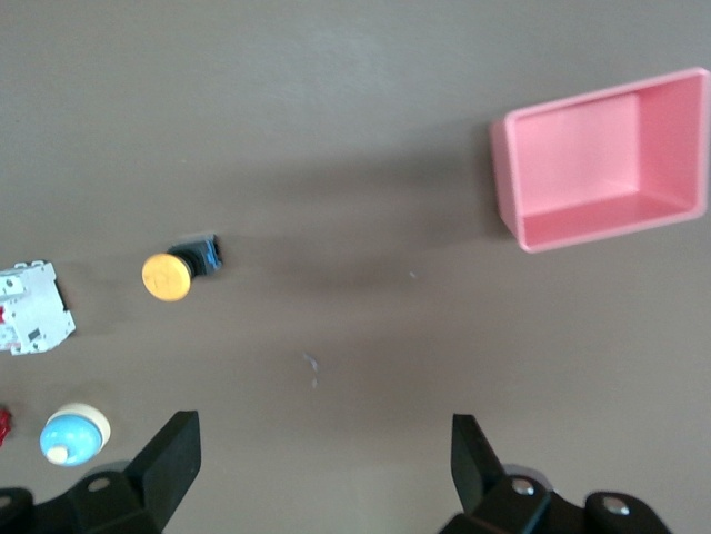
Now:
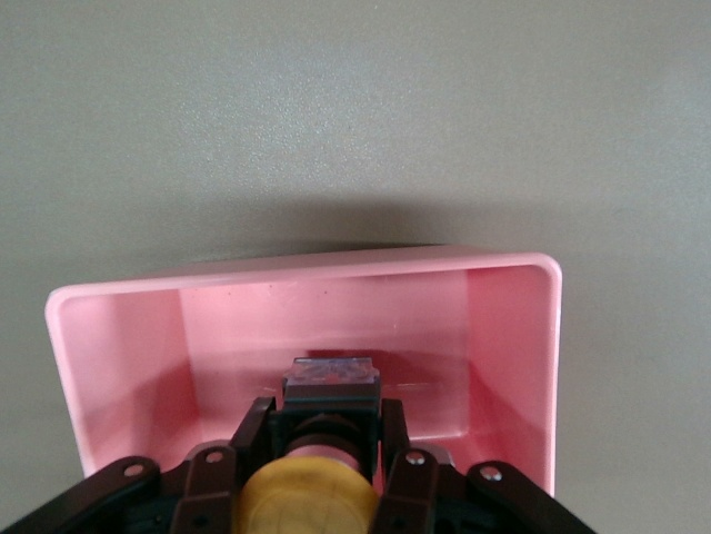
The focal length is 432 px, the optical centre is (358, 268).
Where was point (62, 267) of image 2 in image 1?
[434, 127]
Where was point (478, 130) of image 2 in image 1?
[642, 20]
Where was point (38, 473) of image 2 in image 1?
[420, 240]
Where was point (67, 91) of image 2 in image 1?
[438, 36]
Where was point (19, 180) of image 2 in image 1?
[414, 85]
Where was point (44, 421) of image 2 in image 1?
[423, 211]
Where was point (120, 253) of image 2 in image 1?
[462, 115]
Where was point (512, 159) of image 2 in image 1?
[660, 32]
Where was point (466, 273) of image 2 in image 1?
[635, 98]
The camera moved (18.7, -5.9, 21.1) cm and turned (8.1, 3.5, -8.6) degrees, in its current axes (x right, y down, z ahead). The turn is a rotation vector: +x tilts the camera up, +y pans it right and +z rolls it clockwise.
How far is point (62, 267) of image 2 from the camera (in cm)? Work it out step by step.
In image 1: (434, 127)
Lens distortion: small
With the camera's turn undone = (434, 127) rotated by (-8.1, -3.5, 8.6) degrees = (420, 203)
Parallax in x = 420 - 62 = 358 px
Pixels from centre = 420 - 358 = 62 px
Depth = (focal length × move right - pixels from centre × move ahead) / parallax = (432 × 18.7 - 62 × 21.1) / 358 = (8078.4 - 1308.2) / 358 = 6770.2 / 358 = 18.9 cm
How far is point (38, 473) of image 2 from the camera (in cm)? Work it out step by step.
In image 1: (420, 240)
Lens distortion: small
With the camera's turn undone = (420, 240) rotated by (-8.1, -3.5, 8.6) degrees = (392, 309)
Parallax in x = 392 - 38 = 354 px
Pixels from centre = 392 - 358 = 34 px
Depth = (focal length × move right - pixels from centre × move ahead) / parallax = (432 × 18.7 - 34 × 21.1) / 354 = (8078.4 - 717.4) / 354 = 7361 / 354 = 20.8 cm
